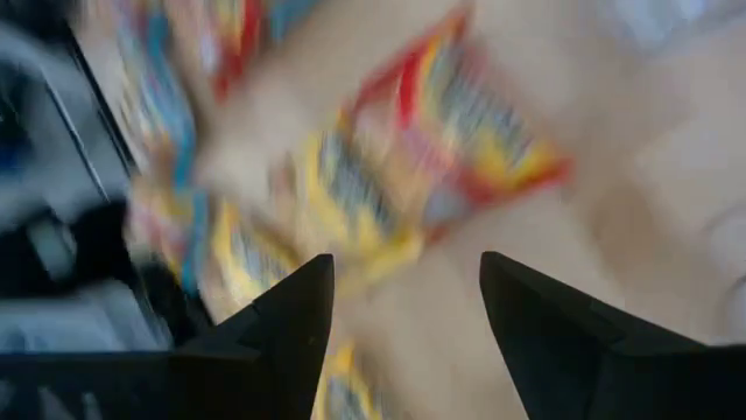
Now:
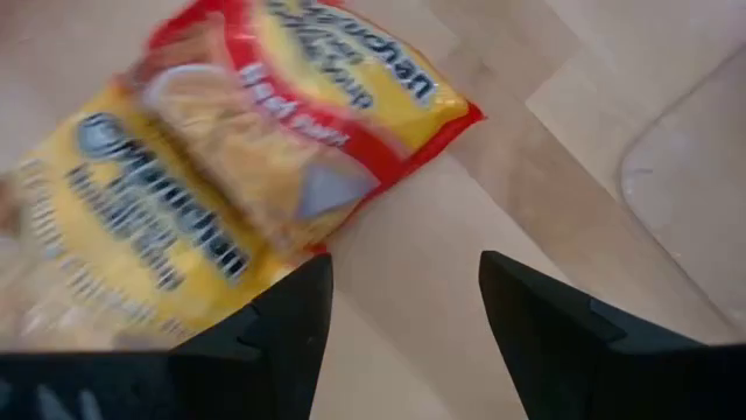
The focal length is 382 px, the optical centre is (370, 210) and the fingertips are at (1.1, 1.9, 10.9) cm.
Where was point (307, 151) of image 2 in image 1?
[433, 180]
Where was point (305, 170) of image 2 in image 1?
[431, 191]
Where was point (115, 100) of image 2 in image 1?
[342, 123]
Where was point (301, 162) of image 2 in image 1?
[429, 186]
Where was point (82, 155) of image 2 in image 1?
[321, 168]
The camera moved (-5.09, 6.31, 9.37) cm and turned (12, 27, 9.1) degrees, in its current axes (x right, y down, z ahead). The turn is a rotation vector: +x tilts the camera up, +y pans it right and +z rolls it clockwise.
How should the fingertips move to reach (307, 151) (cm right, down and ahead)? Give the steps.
Match in image 1: (433, 180)
Lens distortion: small
With the camera's turn undone = (433, 180) rotated by (-12, -27, -9.1) degrees = (249, 267)
Shift in y = 267 - 151 = 116 px
Pixels from centre = 267 - 210 = 57 px
Depth = (focal length × move down - pixels from centre × move ahead) / shift = (382 × 6.31 - 57 × 9.37) / 116 = (2410.42 - 534.09) / 116 = 1876.33 / 116 = 16.2 cm
Right of the camera = (x - centre x) × depth / focal length = (307 - 370) × 16.2 / 382 = -2.7 cm
Down from the camera = (y - centre y) × depth / focal length = (151 - 210) × 16.2 / 382 = -2.5 cm
From the fingertips = (right, down, depth) - fingertips = (-2.7, -2.5, 16.2) - (1.1, 1.9, 10.9) = (-3.8, -4.4, 5.3) cm
Between the fingers? no
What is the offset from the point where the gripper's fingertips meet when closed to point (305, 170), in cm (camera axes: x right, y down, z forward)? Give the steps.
Match in image 1: (431, 191)
Lens distortion: small
With the camera's turn undone = (431, 191) rotated by (-12, -27, -9.1) degrees = (249, 279)
Shift in y = 279 - 170 = 109 px
Pixels from centre = 279 - 210 = 69 px
Depth = (focal length × move down - pixels from centre × move ahead) / shift = (382 × 6.31 - 69 × 9.37) / 109 = (2410.42 - 646.53) / 109 = 1763.89 / 109 = 16.2 cm
Right of the camera = (x - centre x) × depth / focal length = (305 - 370) × 16.2 / 382 = -2.8 cm
Down from the camera = (y - centre y) × depth / focal length = (170 - 210) × 16.2 / 382 = -1.7 cm
From the fingertips = (right, down, depth) - fingertips = (-2.8, -1.7, 16.2) - (1.1, 1.9, 10.9) = (-3.9, -3.6, 5.3) cm
Between the fingers? no
